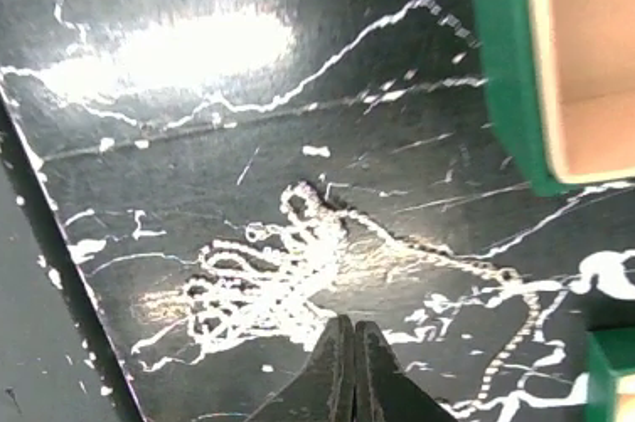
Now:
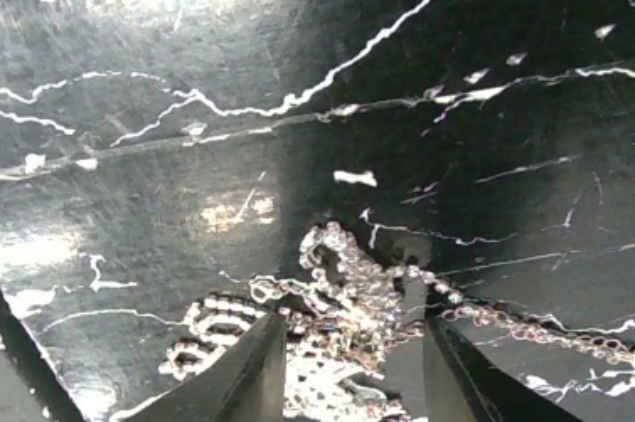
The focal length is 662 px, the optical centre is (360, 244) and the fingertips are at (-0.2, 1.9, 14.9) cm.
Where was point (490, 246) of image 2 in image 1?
[402, 196]
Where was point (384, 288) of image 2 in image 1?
[335, 228]
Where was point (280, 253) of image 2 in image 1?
[266, 205]
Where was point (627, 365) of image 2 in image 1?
[497, 282]
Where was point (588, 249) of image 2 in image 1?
[463, 197]
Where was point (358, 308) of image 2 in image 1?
[318, 243]
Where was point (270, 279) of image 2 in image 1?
[259, 225]
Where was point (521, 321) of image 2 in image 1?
[425, 251]
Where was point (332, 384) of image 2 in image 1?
[300, 304]
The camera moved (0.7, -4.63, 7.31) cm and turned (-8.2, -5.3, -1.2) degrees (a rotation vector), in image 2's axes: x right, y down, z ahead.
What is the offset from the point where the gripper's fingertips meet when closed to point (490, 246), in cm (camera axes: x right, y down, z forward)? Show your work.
Match in image 1: (402, 196)
Lens distortion: small
Corrected for the turn = (402, 196) rotated by (8.2, 5.3, 1.2) degrees = (468, 100)
Disparity in y = 100 − 246 = -146 px
Pixels from centre = 100 − 244 = -144 px
Depth = (focal length × move down − pixels from centre × move ahead) ÷ disparity = (662 × (-4.63) − (-144) × 7.31) ÷ (-146) = (-3065.06 − (-1052.64)) ÷ (-146) = -2012.42 ÷ (-146) = 13.8 cm
Right of the camera = (x − centre x) × depth ÷ focal length = (490 − 360) × 13.8 ÷ 662 = 2.7 cm
Down from the camera = (y − centre y) × depth ÷ focal length = (246 − 244) × 13.8 ÷ 662 = 0.0 cm
From the fingertips = (right, down, depth) − fingertips = (2.7, 0.0, 13.8) − (-0.2, 1.9, 14.9) = (2.9, -1.9, -1.1) cm
Between the fingers? no
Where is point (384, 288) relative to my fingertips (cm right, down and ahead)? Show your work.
Match in image 1: (335, 228)
Lens distortion: small
Corrected for the turn = (335, 228) rotated by (8.2, 5.3, 1.2) degrees = (398, 132)
Disparity in y = 132 − 288 = -156 px
Pixels from centre = 132 − 244 = -112 px
Depth = (focal length × move down − pixels from centre × move ahead) ÷ disparity = (662 × (-4.63) − (-112) × 7.31) ÷ (-156) = (-3065.06 − (-818.72)) ÷ (-156) = -2246.34 ÷ (-156) = 14.4 cm
Right of the camera = (x − centre x) × depth ÷ focal length = (384 − 360) × 14.4 ÷ 662 = 0.5 cm
Down from the camera = (y − centre y) × depth ÷ focal length = (288 − 244) × 14.4 ÷ 662 = 1.0 cm
From the fingertips = (right, down, depth) − fingertips = (0.5, 1.0, 14.4) − (-0.2, 1.9, 14.9) = (0.7, -0.9, -0.5) cm
Between the fingers? maybe
